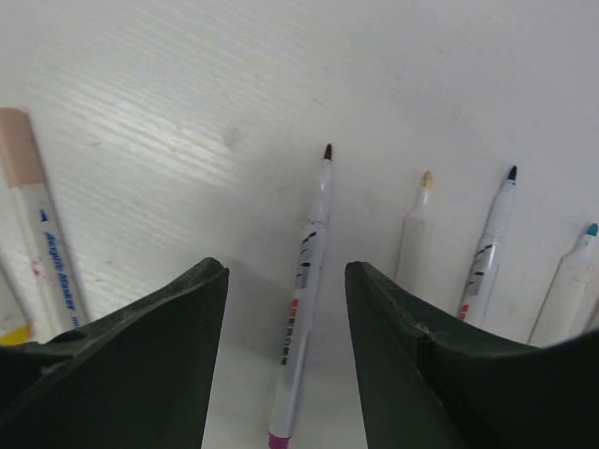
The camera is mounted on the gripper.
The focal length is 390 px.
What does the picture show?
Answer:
Several white marker pens with different colored tips or caps lie on a pale surface, with two black gripper fingers in the foreground.
I need to know if the peach-capped pen located at (x=35, y=212) is closer than 200 millimeters to the camera.
Answer:
Yep
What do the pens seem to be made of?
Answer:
They seem to be made of plastic.
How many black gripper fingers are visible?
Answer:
Two.
how much further back is the spot at (x=388, y=165) compared to the spot at (x=46, y=417)
Answer:
It's 129 millimeters deeper.
Check whether the distance from the camera to the spot at (x=491, y=255) exceeds 380 millimeters.
Answer:
Nope
